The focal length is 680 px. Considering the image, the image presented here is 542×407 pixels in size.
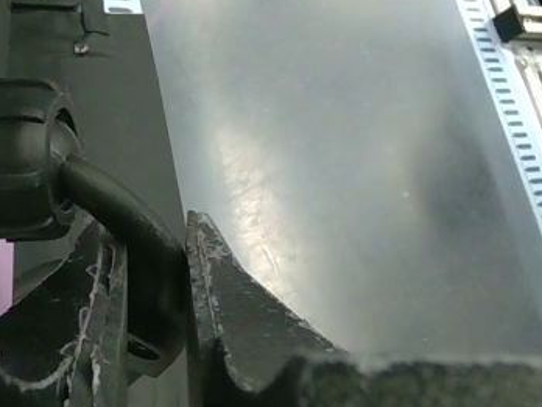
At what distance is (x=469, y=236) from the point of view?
58.0cm

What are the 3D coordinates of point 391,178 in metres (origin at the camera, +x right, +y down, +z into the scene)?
(0.093, -0.021, 0.554)

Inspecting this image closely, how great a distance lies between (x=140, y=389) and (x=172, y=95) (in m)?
0.197

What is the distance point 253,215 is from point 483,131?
265 millimetres

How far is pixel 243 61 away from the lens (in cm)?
51.1

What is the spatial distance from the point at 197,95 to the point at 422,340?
24.2 centimetres

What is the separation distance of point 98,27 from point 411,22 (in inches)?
12.07

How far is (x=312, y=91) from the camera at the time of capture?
1.765 ft

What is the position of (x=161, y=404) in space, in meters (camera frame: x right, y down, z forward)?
(-0.065, 0.116, 0.396)

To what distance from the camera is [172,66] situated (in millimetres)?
475

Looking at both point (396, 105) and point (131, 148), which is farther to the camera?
point (396, 105)

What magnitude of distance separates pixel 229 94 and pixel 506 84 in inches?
12.11

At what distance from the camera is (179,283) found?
0.390 feet

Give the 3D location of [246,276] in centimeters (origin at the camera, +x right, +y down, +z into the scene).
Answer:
(-0.4, 1.1, 10.6)

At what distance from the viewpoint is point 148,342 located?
0.408 ft

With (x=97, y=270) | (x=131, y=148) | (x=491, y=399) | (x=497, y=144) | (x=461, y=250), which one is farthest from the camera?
(x=497, y=144)

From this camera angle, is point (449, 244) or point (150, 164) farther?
point (449, 244)

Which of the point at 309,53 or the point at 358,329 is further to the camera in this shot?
the point at 309,53

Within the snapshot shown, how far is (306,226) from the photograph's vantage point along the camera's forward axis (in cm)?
49.5

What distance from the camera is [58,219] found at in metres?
0.108

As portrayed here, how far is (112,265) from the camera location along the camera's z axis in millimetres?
108

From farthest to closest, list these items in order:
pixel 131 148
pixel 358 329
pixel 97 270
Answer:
pixel 358 329 > pixel 131 148 > pixel 97 270

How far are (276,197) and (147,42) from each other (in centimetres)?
14.3
